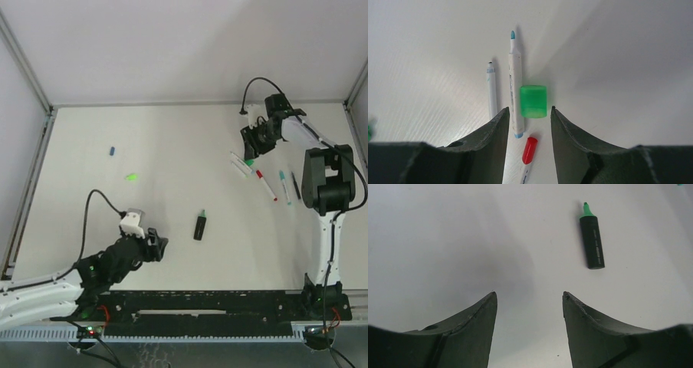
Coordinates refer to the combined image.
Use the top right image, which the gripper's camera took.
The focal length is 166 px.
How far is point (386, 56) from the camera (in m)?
0.20
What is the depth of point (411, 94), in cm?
20.7
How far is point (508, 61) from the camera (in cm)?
16.8
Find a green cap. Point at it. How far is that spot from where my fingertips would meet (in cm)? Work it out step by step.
Where the fingertips would meet: pixel (530, 110), depth ≈ 14.9 cm
Green cap: pixel (533, 101), depth ≈ 16.6 cm
Forward = object depth - fingertip depth = 16.6 - 14.9 = 1.7 cm
Right of the fingertips ≈ 0.3 cm
Down from the fingertips ≈ -0.8 cm
Distance = sqrt(forward^2 + right^2 + down^2) = sqrt(1.7^2 + 0.3^2 + (-0.8)^2) = 1.9 cm
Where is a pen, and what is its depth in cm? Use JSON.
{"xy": [516, 92], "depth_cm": 17.1}
